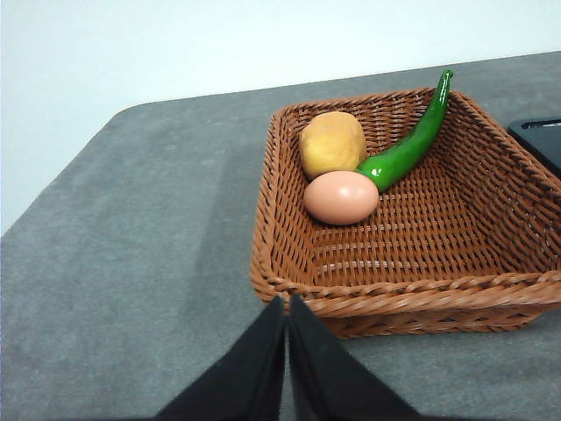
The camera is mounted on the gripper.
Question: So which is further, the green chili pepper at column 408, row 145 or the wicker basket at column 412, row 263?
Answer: green chili pepper

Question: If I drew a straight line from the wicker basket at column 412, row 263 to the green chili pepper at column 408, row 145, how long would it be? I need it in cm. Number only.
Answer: 13.0

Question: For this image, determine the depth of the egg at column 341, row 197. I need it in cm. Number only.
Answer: 30.5

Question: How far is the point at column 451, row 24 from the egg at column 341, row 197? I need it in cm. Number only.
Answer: 52.4

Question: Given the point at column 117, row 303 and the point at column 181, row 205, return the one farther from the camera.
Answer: point at column 181, row 205

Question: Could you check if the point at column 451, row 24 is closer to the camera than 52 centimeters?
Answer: No

